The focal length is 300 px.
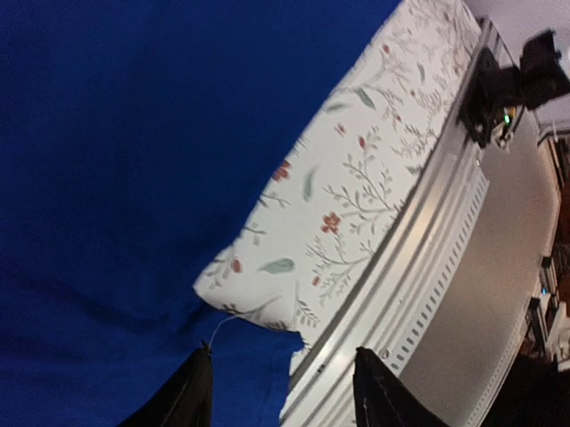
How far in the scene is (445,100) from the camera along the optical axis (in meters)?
0.318

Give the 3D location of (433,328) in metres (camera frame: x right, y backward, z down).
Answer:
(0.180, -0.312, 0.142)

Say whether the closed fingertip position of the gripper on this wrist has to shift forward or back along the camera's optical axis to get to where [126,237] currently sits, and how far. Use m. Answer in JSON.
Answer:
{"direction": "forward", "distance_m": 0.080}

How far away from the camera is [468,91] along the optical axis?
0.337m

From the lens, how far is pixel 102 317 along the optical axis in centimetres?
16.5

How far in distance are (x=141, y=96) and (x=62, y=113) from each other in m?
0.055

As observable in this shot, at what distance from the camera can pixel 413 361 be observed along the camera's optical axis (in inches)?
11.84

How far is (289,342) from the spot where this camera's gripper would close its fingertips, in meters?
0.145

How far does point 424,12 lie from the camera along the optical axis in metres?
0.309

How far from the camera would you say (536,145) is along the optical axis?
470mm

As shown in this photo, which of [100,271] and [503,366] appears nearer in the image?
[100,271]

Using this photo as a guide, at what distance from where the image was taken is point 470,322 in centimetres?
35.3

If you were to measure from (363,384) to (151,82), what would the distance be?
0.676ft

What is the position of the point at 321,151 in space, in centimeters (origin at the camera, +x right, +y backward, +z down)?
(3.1, -24.1, -4.7)

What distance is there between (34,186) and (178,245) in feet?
0.347

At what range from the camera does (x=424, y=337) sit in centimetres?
30.5

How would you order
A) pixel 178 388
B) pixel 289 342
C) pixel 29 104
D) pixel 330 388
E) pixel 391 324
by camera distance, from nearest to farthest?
pixel 178 388
pixel 29 104
pixel 289 342
pixel 330 388
pixel 391 324

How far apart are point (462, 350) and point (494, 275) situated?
12.4cm

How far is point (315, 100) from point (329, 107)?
0.56 inches

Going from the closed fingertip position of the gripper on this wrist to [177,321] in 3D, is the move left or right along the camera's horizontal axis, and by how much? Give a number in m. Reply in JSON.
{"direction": "left", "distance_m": 0.071}

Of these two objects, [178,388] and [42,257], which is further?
[42,257]

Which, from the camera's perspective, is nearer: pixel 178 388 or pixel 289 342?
pixel 178 388

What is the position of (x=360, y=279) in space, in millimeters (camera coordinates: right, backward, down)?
(70, -262, 63)

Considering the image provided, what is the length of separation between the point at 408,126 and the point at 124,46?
267 mm

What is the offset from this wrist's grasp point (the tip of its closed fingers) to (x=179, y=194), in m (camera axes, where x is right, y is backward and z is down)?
(-0.067, -0.097, -0.062)

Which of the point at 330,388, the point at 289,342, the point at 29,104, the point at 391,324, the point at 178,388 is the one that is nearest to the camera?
the point at 178,388

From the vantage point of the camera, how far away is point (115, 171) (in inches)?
6.73
